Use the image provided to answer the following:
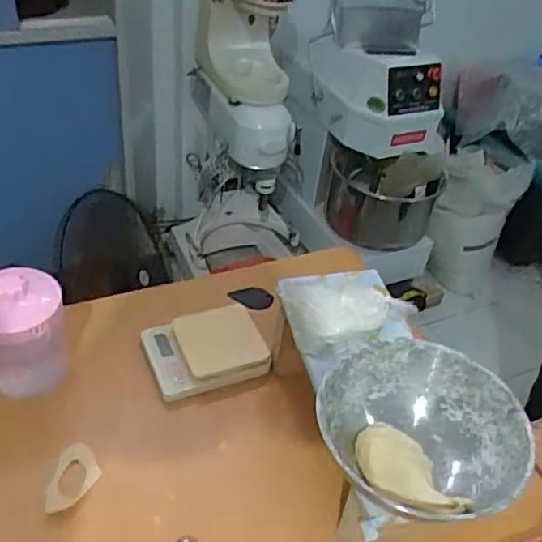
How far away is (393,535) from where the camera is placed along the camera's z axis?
0.779m

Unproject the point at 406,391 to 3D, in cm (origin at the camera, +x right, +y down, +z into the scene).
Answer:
(16.3, 14.5, 73.9)

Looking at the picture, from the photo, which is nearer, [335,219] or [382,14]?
[382,14]

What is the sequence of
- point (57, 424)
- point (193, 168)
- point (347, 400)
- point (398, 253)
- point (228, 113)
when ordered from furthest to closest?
1. point (398, 253)
2. point (193, 168)
3. point (228, 113)
4. point (57, 424)
5. point (347, 400)

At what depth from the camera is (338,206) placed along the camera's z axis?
204.4 centimetres

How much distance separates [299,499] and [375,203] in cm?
133.9

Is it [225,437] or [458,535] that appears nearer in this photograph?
[458,535]

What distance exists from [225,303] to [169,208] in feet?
3.577

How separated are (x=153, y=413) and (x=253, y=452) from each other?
0.155m

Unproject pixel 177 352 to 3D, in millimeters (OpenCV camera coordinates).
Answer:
(-142, 123, 929)

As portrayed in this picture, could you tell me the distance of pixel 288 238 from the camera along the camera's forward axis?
2.123 m

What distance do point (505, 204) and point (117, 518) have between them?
1.799 m

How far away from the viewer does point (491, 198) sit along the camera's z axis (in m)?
2.144

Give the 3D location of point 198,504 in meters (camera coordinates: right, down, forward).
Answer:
(-0.092, 0.296, 0.778)

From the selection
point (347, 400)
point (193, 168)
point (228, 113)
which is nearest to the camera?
point (347, 400)

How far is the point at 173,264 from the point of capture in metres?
1.965

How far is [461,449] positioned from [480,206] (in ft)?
5.298

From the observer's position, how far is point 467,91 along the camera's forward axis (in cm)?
227.3

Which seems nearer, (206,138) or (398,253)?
(206,138)

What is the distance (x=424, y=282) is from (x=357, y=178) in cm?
48.7

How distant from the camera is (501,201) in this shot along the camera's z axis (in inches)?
83.91

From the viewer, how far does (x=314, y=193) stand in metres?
2.061

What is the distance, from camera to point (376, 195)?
6.535 ft
